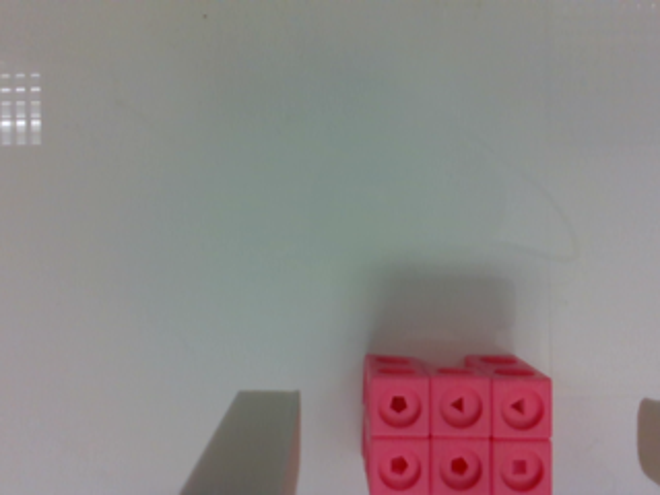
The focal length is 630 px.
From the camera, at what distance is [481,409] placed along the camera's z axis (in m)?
0.20

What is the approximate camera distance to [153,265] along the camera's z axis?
24.2cm

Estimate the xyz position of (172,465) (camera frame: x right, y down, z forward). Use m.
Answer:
(-0.061, 0.083, 0.242)

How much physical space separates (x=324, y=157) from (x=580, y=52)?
0.344ft

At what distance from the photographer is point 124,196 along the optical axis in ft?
0.79

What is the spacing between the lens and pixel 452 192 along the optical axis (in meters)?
0.24

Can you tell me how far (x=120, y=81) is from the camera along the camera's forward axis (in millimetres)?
242

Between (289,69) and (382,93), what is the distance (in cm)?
3.7

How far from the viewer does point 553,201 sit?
0.24 meters

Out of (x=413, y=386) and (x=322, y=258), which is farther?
(x=322, y=258)

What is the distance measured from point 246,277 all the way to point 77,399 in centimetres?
7.9

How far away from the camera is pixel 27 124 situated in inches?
9.52

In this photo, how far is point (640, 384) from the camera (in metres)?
0.24

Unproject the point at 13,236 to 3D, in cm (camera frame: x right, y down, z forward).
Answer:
(-12.1, -0.4, 24.2)

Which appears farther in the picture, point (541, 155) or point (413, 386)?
point (541, 155)

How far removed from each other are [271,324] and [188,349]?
0.107 feet

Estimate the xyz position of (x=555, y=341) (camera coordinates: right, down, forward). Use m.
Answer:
(0.086, 0.036, 0.243)

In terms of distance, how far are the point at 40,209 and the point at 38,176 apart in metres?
0.01

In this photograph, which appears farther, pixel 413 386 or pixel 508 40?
pixel 508 40

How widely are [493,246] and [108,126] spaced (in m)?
0.15

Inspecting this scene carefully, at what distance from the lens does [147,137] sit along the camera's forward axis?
24.2 centimetres
